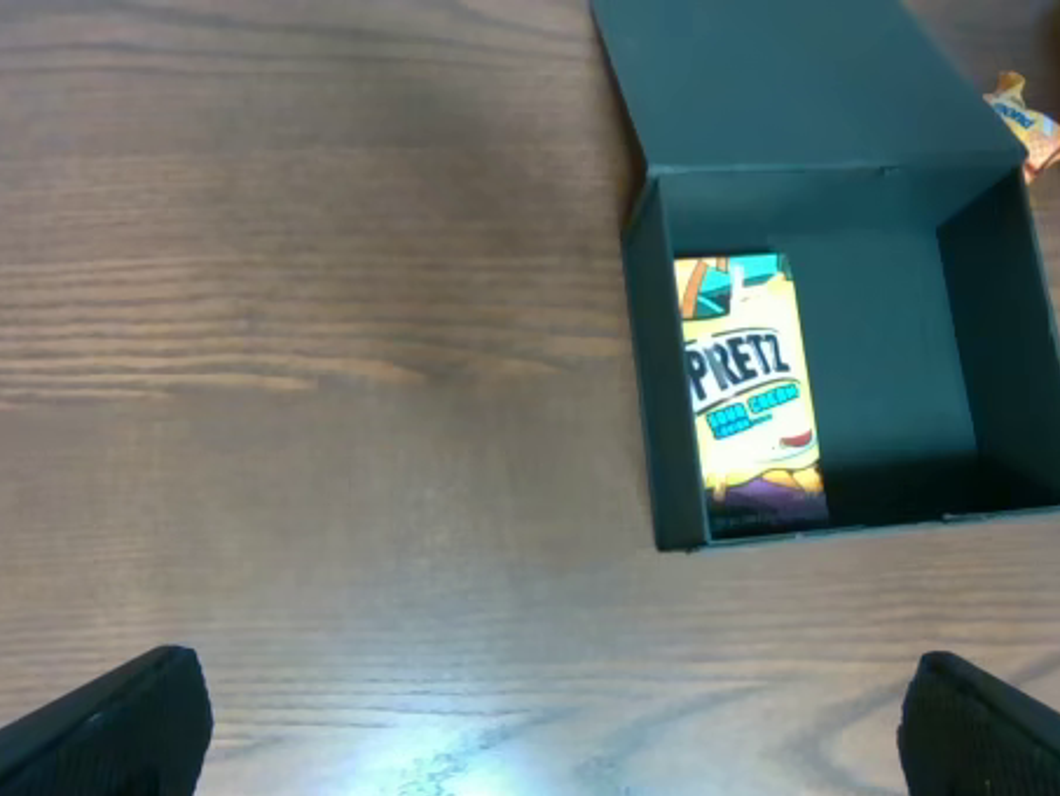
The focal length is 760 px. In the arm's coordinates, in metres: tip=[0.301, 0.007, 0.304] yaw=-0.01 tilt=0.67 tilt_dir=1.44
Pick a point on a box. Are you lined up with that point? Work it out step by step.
Box: at (831, 153)
Where the gripper would land if lowered vertically: (487, 608)
Offset right in the picture ≈ 0.167 m
Offset up in the picture ≈ 0.227 m
Picture right, in the arm's axes = (cos(yaw), sin(yaw)) = (cos(-0.01), sin(-0.01)) = (1.000, -0.010)
Picture up, in the arm's axes = (-sin(yaw), cos(yaw)) = (0.010, 1.000)
Move = offset right * picture right + offset up * picture up = 0.167 * (1.000, -0.010) + 0.227 * (0.010, 1.000) = (0.169, 0.225) m
Target = tip + move = (0.301, 0.007) + (0.169, 0.225) = (0.470, 0.232) m
Distance to move = sqrt(0.169^2 + 0.225^2) = 0.281 m
Lined up (within 0.02 m)? 0.281 >= 0.02, so no
